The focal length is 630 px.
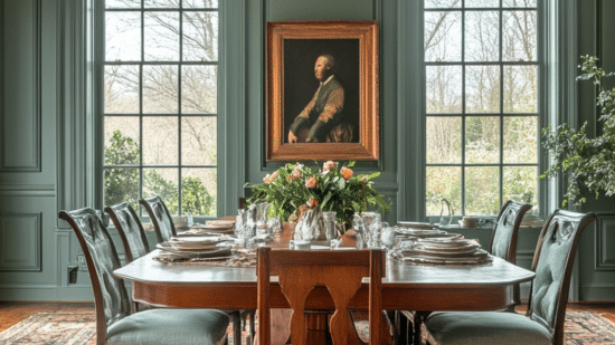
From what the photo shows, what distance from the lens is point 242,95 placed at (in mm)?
5355

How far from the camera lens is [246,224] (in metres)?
2.96

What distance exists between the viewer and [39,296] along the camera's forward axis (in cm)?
539

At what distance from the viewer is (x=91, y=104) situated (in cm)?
551

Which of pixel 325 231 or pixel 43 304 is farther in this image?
pixel 43 304

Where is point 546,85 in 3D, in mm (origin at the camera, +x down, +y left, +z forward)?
(-763, -2094, 5475)

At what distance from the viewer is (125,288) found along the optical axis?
120 inches

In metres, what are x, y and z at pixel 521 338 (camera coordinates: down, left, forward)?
(0.65, -0.83, 2.40)

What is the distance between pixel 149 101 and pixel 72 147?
76cm

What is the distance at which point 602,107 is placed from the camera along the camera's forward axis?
523 cm

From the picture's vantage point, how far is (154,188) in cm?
557

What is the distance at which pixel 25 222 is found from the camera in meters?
5.40

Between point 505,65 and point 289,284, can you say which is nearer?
point 289,284

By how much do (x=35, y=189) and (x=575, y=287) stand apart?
4.68 metres

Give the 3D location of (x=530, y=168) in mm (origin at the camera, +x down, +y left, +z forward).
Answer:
(-38, -1965, 5487)

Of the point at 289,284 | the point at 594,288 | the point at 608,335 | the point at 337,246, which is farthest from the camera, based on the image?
the point at 594,288

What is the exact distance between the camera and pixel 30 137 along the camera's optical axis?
5.40 m

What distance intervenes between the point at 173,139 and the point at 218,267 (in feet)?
10.8

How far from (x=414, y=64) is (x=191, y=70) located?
194 centimetres

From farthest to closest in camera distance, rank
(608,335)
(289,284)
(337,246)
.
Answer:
(608,335) > (337,246) > (289,284)

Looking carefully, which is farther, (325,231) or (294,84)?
(294,84)

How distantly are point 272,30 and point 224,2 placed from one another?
49 cm

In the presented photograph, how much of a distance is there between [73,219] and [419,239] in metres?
1.59
